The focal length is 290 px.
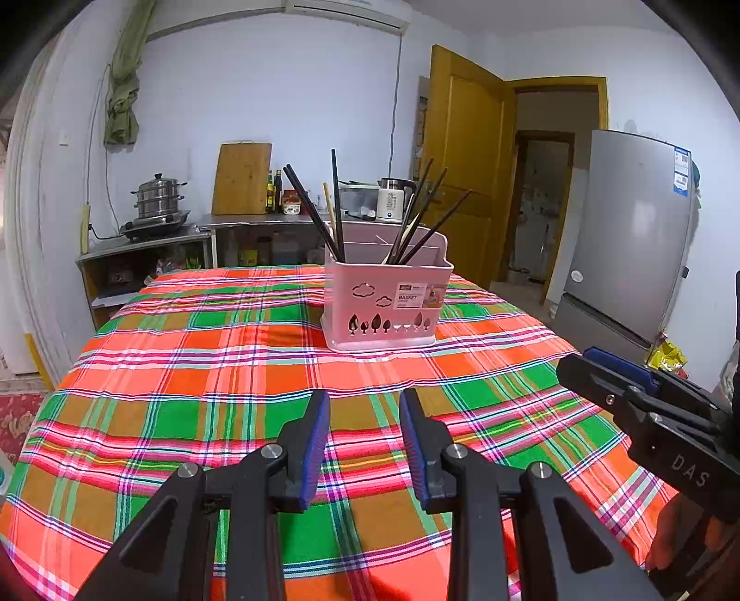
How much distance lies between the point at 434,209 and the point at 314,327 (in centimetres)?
149.9

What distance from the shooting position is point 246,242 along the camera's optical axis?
145.4cm

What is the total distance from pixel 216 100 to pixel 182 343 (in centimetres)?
168.1

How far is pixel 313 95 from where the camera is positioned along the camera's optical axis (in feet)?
4.328

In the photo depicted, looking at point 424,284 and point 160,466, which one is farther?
point 424,284

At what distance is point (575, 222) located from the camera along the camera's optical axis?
7.250 feet

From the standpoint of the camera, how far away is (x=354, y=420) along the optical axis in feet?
0.791

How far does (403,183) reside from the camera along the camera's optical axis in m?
1.375

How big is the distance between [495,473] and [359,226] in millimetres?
346

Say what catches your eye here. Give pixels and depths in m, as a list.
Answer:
- chopsticks (337,208): 0.303 m
- pink basket (386,301): 0.325 m

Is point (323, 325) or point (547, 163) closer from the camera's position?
point (323, 325)

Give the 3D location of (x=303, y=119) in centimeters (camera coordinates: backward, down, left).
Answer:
(-137.8, -124.3, 38.6)

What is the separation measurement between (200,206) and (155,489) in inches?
66.69

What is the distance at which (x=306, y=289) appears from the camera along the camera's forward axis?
0.469 metres

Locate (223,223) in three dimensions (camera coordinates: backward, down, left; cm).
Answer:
(-111.9, -45.6, 65.1)

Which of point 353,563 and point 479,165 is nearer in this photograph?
point 353,563

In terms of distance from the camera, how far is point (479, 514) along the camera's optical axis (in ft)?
0.172

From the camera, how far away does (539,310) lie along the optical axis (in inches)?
102.25
